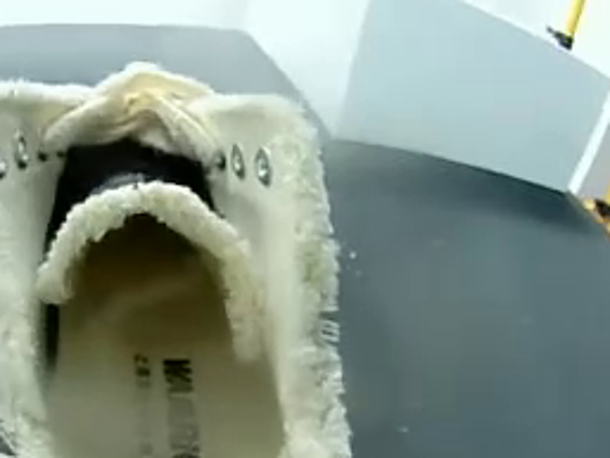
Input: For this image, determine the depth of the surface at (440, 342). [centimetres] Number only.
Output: 23
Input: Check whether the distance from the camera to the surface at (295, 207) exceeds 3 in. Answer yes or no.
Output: Yes
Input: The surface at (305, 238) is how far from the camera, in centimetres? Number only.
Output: 11
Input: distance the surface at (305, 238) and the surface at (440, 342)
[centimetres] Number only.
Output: 15
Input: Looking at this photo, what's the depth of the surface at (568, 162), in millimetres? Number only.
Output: 482
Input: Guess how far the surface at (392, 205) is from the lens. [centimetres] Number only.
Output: 33
